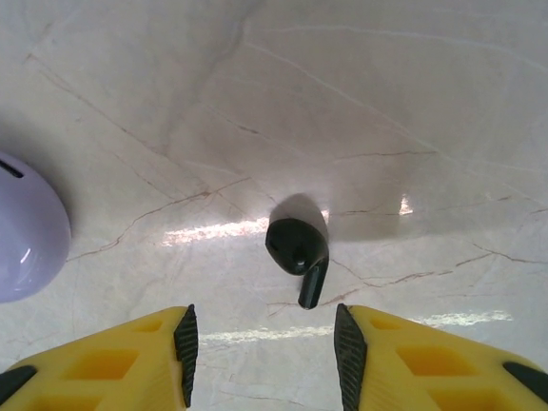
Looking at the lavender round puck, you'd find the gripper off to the right in this shot.
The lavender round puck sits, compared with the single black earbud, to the left in the photo.
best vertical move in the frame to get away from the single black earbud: down
